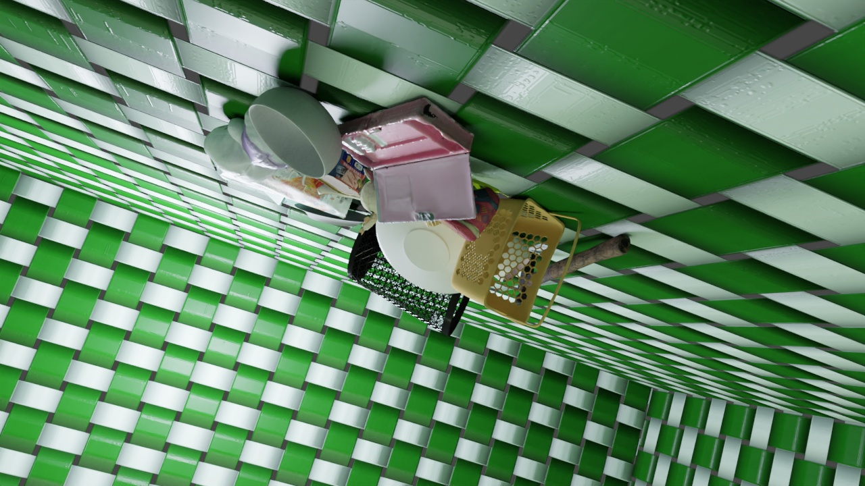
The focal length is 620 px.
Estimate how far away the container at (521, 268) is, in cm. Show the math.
Edge pixels: (536, 203), (490, 310)
Physical size ~ 18.6 cm
Size in the image = sqrt((536 - 490)**2 + (310 - 203)**2) = 116 px
Distance from the camera = focal length * physical size / size in the image = 620 * 18.6 / 116 = 99.4 cm
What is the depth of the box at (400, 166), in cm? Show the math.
Edge pixels: (340, 138), (473, 138)
Physical size ~ 18.1 cm
Size in the image = 473 - 340 = 133 px
Distance from the camera = focal length * physical size / size in the image = 620 * 18.1 / 133 = 84.4 cm
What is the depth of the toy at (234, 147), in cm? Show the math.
Edge pixels: (216, 127), (264, 179)
Physical size ~ 11.9 cm
Size in the image = sqrt((264 - 216)**2 + (179 - 127)**2) = 71 px
Distance from the camera = focal length * physical size / size in the image = 620 * 11.9 / 71 = 103.9 cm
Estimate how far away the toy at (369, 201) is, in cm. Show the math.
Edge pixels: (366, 168), (366, 230)
Physical size ~ 10.0 cm
Size in the image = 230 - 168 = 62 px
Distance from the camera = focal length * physical size / size in the image = 620 * 10.0 / 62 = 100.0 cm
